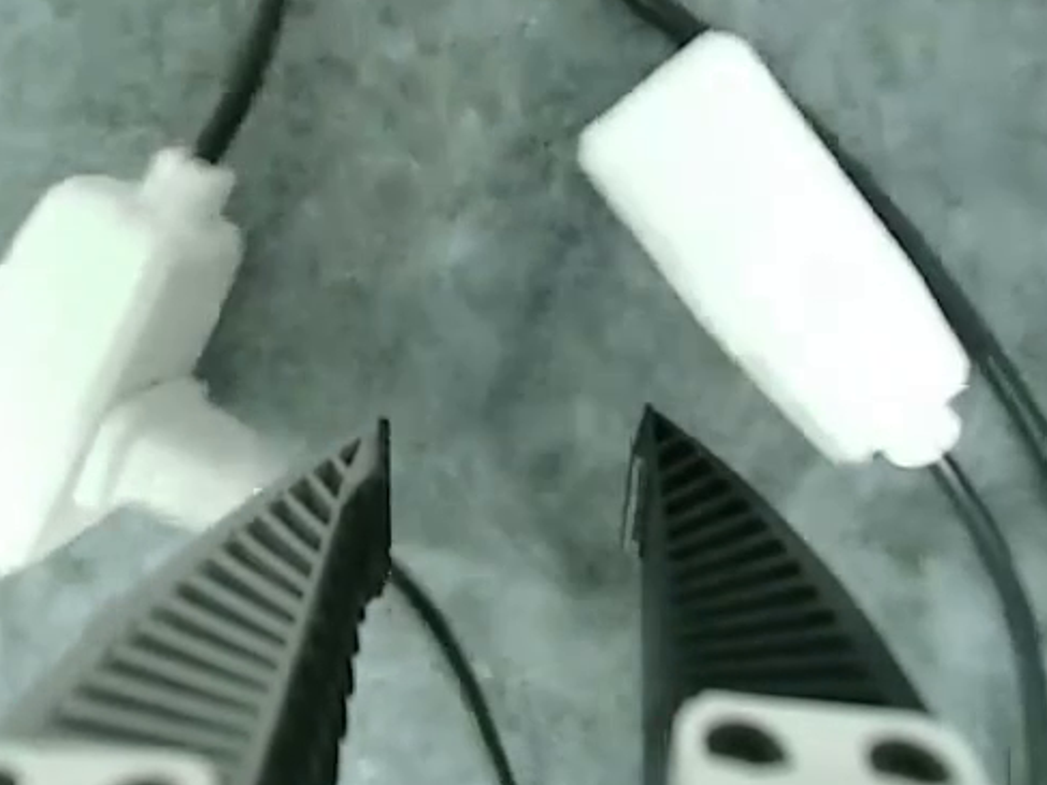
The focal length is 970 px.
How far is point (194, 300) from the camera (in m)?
0.137
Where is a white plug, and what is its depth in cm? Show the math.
Position in the image: (706, 160)
Endpoints: (646, 80), (932, 462)
Span in pixels = sqrt((932 - 646)^2 + (462 - 80)^2) = 477 px
Real span ≈ 5.6 cm
Depth = focal length * real span / span in pixels = 970 * 5.6 / 477 = 11.4 cm
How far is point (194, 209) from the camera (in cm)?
13.2
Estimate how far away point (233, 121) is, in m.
0.138
